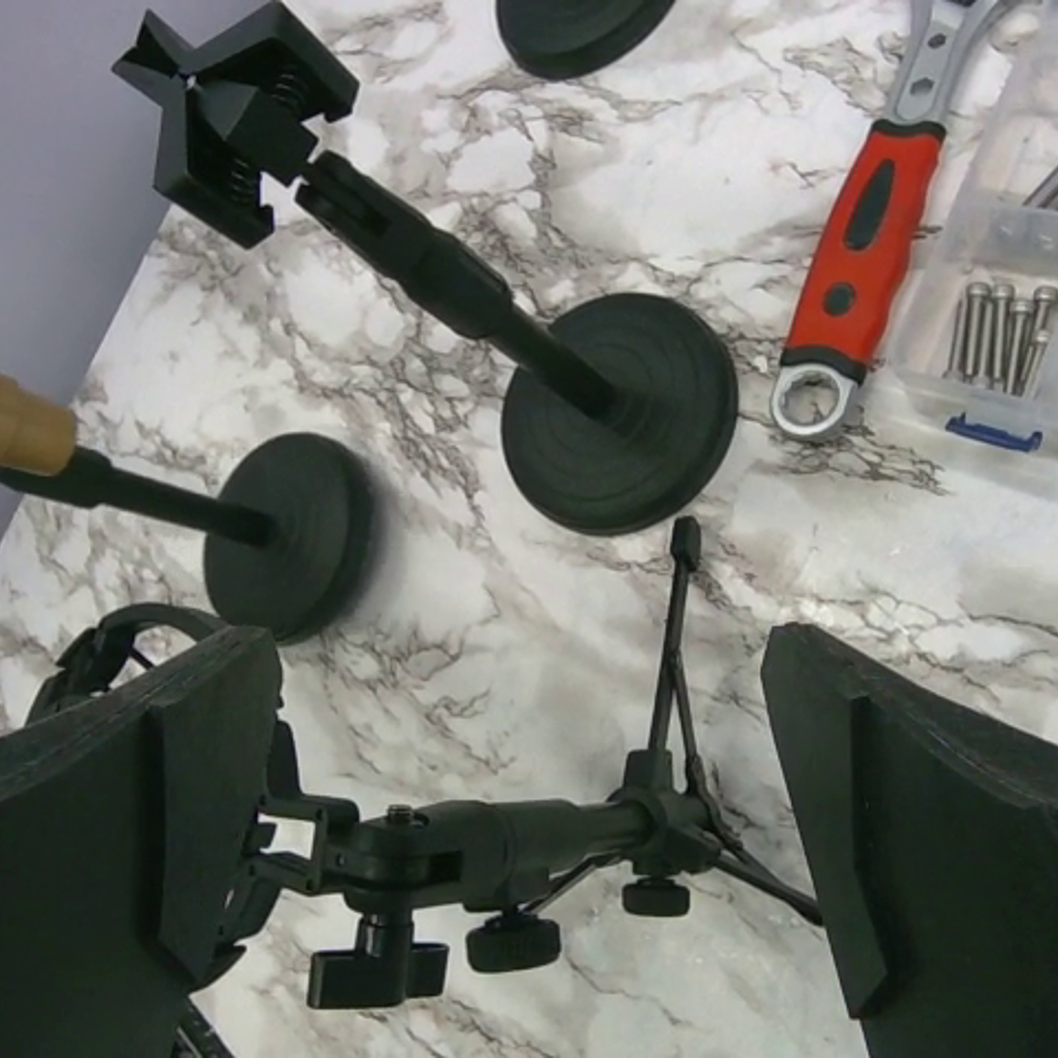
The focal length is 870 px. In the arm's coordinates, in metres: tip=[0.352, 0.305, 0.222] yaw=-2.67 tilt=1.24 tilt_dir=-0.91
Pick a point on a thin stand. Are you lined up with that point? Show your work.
Thin stand: pixel (624, 391)
Spot straight below the gripper: (800, 738)
Error right in the picture ~ -0.055 m
Error up in the picture ~ 0.145 m
Picture right, in the arm's axes = (cos(yaw), sin(yaw)) = (cos(-2.67), sin(-2.67)) = (-0.891, -0.454)
Picture up, in the arm's axes = (-sin(yaw), cos(yaw)) = (0.454, -0.891)
Move = error right * picture right + error up * picture up = -0.055 * (-0.891, -0.454) + 0.145 * (0.454, -0.891) = (0.115, -0.104) m
Target = tip + move = (0.352, 0.305) + (0.115, -0.104) = (0.467, 0.201) m
Distance to move = sqrt(0.115**2 + (-0.104)**2) = 0.155 m
Lined up (within 0.02 m)? 0.155 >= 0.02, so no
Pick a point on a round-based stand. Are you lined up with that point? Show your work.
Round-based stand: pixel (605, 479)
Spot straight below the gripper: (800, 738)
Error right in the picture ~ -0.067 m
Error up in the picture ~ 0.108 m
Picture right, in the arm's axes = (cos(yaw), sin(yaw)) = (cos(-2.67), sin(-2.67)) = (-0.891, -0.454)
Picture up, in the arm's axes = (-sin(yaw), cos(yaw)) = (0.454, -0.891)
Move = error right * picture right + error up * picture up = -0.067 * (-0.891, -0.454) + 0.108 * (0.454, -0.891) = (0.109, -0.066) m
Target = tip + move = (0.352, 0.305) + (0.109, -0.066) = (0.461, 0.239) m
Distance to move = sqrt(0.109**2 + (-0.066)**2) = 0.127 m
Lined up (within 0.02 m)? 0.127 >= 0.02, so no
